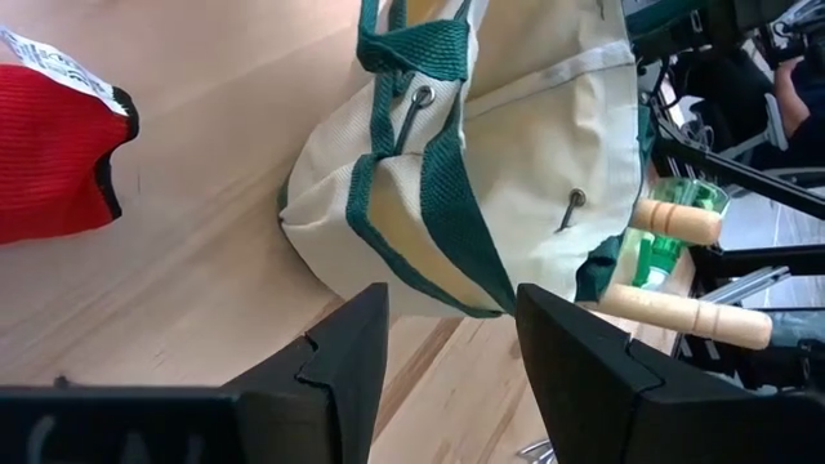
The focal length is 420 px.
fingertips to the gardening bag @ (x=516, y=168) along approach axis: 17 centimeters
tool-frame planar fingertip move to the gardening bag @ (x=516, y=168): right 5 centimeters, up 0 centimeters
